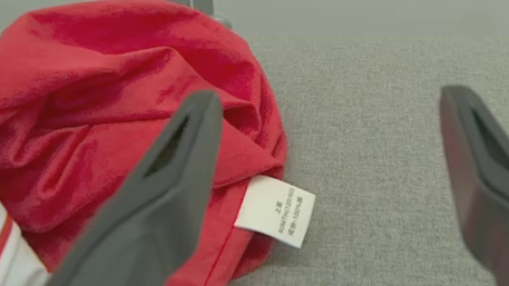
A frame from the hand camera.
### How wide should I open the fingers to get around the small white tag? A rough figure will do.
~30 mm

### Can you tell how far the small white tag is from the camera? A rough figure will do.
~245 mm

